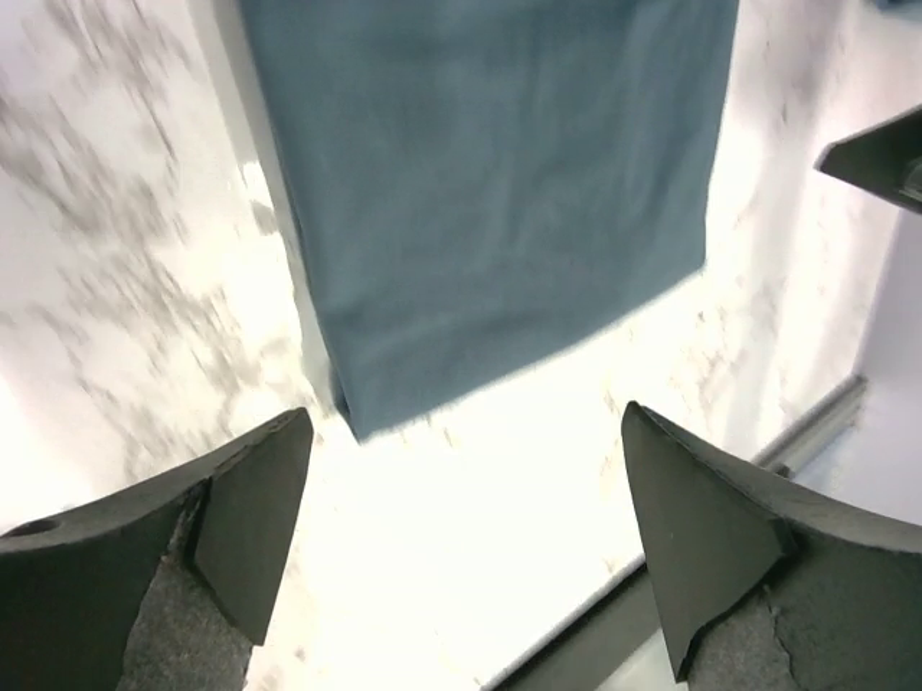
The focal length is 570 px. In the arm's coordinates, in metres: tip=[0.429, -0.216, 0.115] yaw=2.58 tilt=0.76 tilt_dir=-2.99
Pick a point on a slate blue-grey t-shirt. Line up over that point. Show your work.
Slate blue-grey t-shirt: pixel (497, 161)
Where the gripper would land: (321, 316)
Gap right in the picture ≈ 0.078 m
Gap up in the picture ≈ 0.054 m
Picture right, in the arm's axes = (cos(yaw), sin(yaw)) = (cos(2.58), sin(2.58)) = (-0.846, 0.533)
Picture up, in the arm's axes = (-sin(yaw), cos(yaw)) = (-0.533, -0.846)
Move = gap right × picture right + gap up × picture up = 0.078 × (-0.846, 0.533) + 0.054 × (-0.533, -0.846) = (-0.095, -0.004) m
Target = tip + move = (0.429, -0.216) + (-0.095, -0.004) = (0.334, -0.220) m
Length of the move = √((-0.095)² + (-0.004)²) = 0.095 m
Lined up before moving (within 0.02 m)? 0.095 ≥ 0.02, so no
